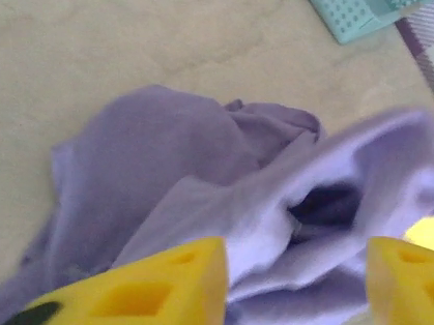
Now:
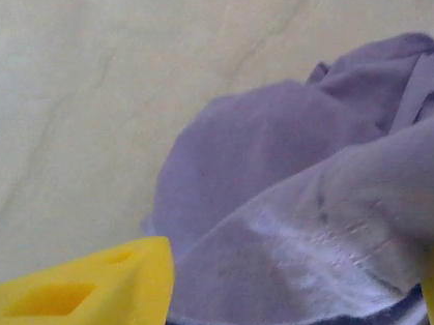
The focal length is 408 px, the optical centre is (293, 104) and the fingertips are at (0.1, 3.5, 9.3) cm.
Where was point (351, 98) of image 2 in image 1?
[250, 135]
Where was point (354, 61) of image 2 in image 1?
[262, 111]
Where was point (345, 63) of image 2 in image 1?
[256, 109]
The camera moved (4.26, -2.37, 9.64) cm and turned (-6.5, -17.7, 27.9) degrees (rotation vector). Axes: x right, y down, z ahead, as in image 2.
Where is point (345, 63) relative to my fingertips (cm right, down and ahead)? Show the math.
Match in image 1: (256, 109)
Lens distortion: small
Corrected for the turn = (256, 109) rotated by (6.5, 17.7, -27.9) degrees = (374, 50)
Parallax in x = 374 - 345 = 29 px
Pixels from centre = 374 - 293 = 81 px
Depth = (focal length · move right - pixels from centre · move ahead) / parallax = (408 · 4.26 - 81 · 9.64) / 29 = (1738.08 - 780.84) / 29 = 957.24 / 29 = 33.0 cm
Right of the camera = (x - centre x) · depth / focal length = (345 - 293) · 33.0 / 408 = 4.2 cm
Down from the camera = (y - centre y) · depth / focal length = (63 - 104) · 33.0 / 408 = -3.3 cm
Offset = (right, down, depth) - fingertips = (4.2, -3.3, 33.0) - (0.1, 3.5, 9.3) = (4.1, -6.8, 23.7) cm
Between the fingers? no
